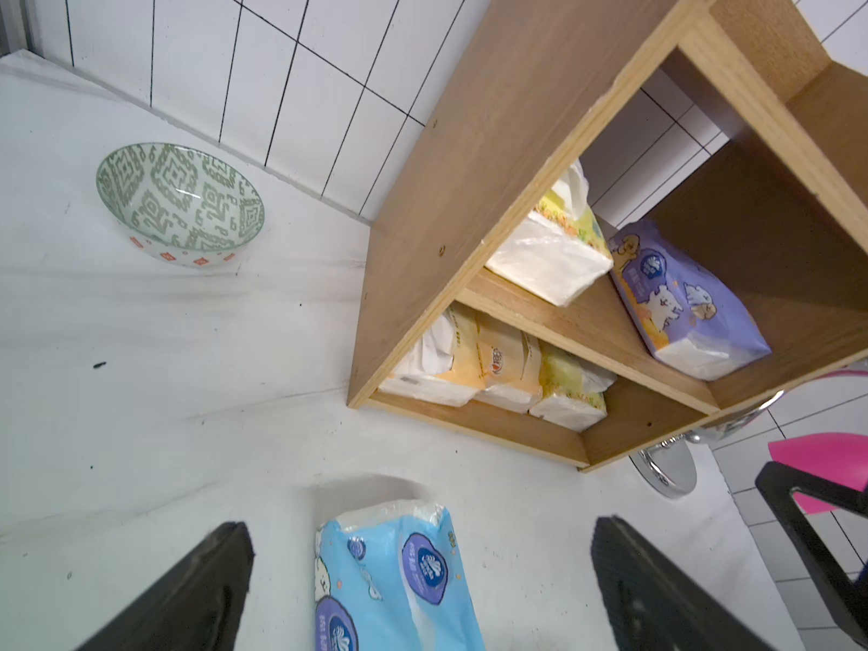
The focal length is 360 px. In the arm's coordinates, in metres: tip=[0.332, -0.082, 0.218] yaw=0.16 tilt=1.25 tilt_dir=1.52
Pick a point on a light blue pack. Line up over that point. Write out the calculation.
Light blue pack: at (391, 593)
Going straight down, the gripper lands at: (239, 613)
Gap right in the image ≈ 0.083 m
Gap up in the image ≈ 0.010 m
Image right, in the arm's axes = (cos(yaw), sin(yaw)) = (cos(0.16), sin(0.16)) = (0.987, 0.159)
Image up, in the arm's axes = (-sin(yaw), cos(yaw)) = (-0.159, 0.987)
Move = gap right * image right + gap up * image up = 0.083 * (0.987, 0.159) + 0.010 * (-0.159, 0.987) = (0.080, 0.023) m
Target = tip + move = (0.332, -0.082) + (0.080, 0.023) = (0.412, -0.059) m
Distance to move = sqrt(0.080^2 + 0.023^2) = 0.083 m
Already lined up (within 0.02 m)? 0.083 >= 0.02, so no
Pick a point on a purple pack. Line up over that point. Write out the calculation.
Purple pack: at (695, 326)
Going straight down, the gripper lands at: (239, 613)
Gap right in the image ≈ 0.260 m
Gap up in the image ≈ 0.171 m
Image right, in the arm's axes = (cos(yaw), sin(yaw)) = (cos(0.16), sin(0.16)) = (0.987, 0.159)
Image up, in the arm's axes = (-sin(yaw), cos(yaw)) = (-0.159, 0.987)
Move = gap right * image right + gap up * image up = 0.260 * (0.987, 0.159) + 0.171 * (-0.159, 0.987) = (0.229, 0.210) m
Target = tip + move = (0.332, -0.082) + (0.229, 0.210) = (0.561, 0.128) m
Distance to move = sqrt(0.229^2 + 0.210^2) = 0.311 m
Already lined up (within 0.02 m)? 0.311 >= 0.02, so no
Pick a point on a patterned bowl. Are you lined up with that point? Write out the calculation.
Patterned bowl: at (178, 197)
Going straight down, the gripper lands at: (239, 613)
Gap right in the image ≈ -0.145 m
Gap up in the image ≈ 0.286 m
Image right, in the arm's axes = (cos(yaw), sin(yaw)) = (cos(0.16), sin(0.16)) = (0.987, 0.159)
Image up, in the arm's axes = (-sin(yaw), cos(yaw)) = (-0.159, 0.987)
Move = gap right * image right + gap up * image up = -0.145 * (0.987, 0.159) + 0.286 * (-0.159, 0.987) = (-0.189, 0.259) m
Target = tip + move = (0.332, -0.082) + (-0.189, 0.259) = (0.143, 0.177) m
Distance to move = sqrt((-0.189)^2 + 0.259^2) = 0.321 m
Lined up (within 0.02 m)? 0.321 >= 0.02, so no
